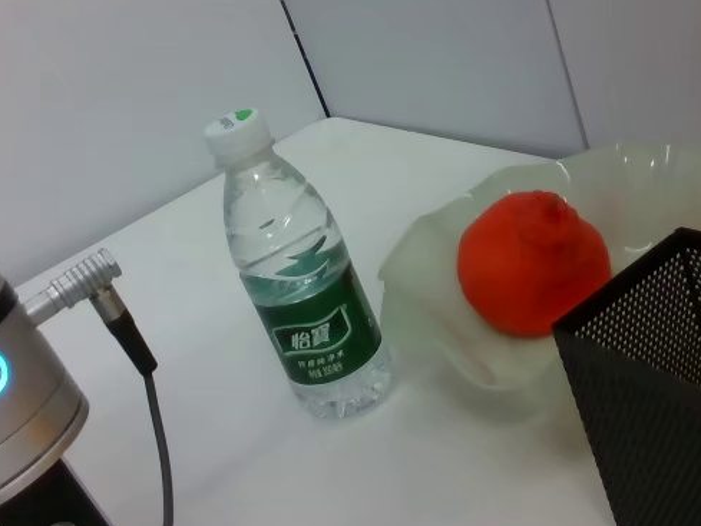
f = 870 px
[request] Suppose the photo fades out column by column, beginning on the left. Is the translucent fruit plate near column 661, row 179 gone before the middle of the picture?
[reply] no
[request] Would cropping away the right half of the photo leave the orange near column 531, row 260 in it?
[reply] no
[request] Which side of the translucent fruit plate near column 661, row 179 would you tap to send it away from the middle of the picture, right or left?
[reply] left
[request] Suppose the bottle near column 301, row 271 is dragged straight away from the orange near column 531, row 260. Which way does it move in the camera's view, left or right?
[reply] left
